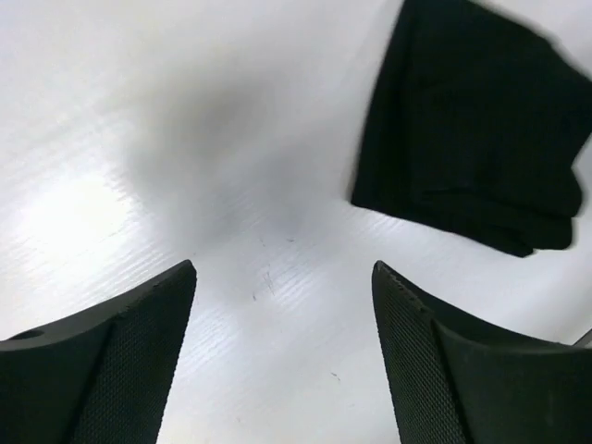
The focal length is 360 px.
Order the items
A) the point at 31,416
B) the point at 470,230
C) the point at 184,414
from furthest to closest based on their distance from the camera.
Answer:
1. the point at 470,230
2. the point at 184,414
3. the point at 31,416

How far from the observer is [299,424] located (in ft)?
0.998

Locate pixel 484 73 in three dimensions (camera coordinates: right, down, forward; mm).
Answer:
(139, -112, 266)

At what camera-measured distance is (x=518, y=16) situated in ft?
0.912

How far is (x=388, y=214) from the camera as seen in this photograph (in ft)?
0.921

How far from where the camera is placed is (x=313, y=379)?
0.298 m

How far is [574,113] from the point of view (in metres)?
0.297

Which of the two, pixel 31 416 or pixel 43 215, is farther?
pixel 43 215

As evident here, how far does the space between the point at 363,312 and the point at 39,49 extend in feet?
0.910

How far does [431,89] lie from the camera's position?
258 mm

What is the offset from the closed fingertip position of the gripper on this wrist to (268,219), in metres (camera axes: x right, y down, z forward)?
(-0.013, -0.021, 0.107)

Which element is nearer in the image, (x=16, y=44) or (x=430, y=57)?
(x=16, y=44)

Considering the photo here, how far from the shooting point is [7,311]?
22.1cm

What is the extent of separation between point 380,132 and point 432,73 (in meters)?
0.055

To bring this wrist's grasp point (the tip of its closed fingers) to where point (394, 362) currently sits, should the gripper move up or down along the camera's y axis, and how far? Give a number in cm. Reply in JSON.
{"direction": "down", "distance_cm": 2.6}

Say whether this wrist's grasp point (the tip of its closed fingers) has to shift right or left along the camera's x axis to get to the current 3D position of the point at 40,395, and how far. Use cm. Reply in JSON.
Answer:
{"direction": "left", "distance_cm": 3.7}

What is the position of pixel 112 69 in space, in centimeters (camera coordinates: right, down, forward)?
(-10.7, -9.1, 20.9)

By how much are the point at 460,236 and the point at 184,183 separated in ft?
0.750

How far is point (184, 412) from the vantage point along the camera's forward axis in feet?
0.889

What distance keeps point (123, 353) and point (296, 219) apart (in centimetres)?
18.4

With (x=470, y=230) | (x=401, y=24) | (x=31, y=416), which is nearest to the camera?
(x=31, y=416)

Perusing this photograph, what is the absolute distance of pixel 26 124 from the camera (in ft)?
0.667

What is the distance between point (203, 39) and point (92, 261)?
0.508 ft

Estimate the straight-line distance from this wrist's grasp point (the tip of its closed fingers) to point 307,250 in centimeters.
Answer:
12.2

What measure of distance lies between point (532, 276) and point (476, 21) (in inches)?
9.25

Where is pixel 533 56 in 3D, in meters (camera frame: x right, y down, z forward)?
(0.182, -0.129, 0.276)
